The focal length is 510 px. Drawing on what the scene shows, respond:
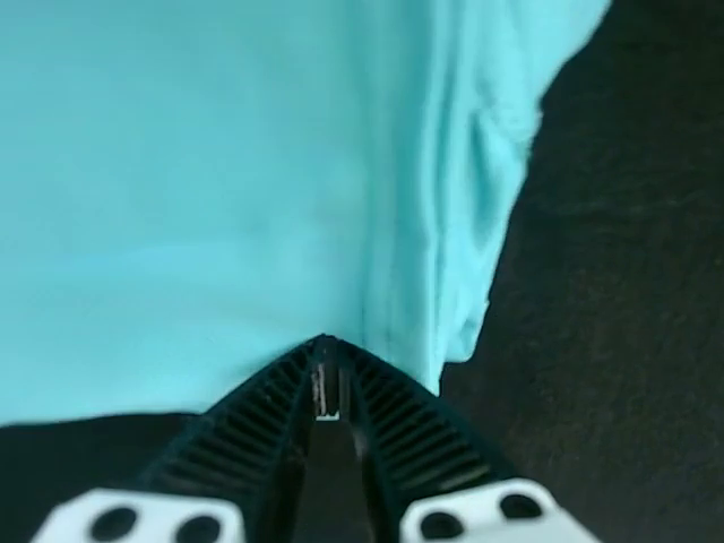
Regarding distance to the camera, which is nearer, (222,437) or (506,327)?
(222,437)

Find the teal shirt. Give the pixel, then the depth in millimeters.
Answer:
(205, 180), 125 millimeters

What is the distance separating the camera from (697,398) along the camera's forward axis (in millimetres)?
149

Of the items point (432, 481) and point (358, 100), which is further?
point (358, 100)

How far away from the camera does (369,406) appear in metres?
0.102

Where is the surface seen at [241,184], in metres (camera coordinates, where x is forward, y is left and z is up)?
(0.126, 0.028, 0.019)

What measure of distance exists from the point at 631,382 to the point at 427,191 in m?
0.085

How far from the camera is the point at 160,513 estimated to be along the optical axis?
0.072m

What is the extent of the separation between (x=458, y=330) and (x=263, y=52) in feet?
0.277

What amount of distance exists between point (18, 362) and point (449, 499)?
0.128 meters

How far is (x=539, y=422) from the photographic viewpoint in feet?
0.508

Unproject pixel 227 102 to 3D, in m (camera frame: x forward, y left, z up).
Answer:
(0.117, 0.029, 0.037)

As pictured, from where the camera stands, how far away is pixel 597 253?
0.133m

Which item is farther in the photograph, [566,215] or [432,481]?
[566,215]

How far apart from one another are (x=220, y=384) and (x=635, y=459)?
128mm

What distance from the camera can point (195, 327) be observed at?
0.140 meters

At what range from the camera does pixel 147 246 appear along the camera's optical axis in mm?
133

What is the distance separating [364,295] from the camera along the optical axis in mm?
135
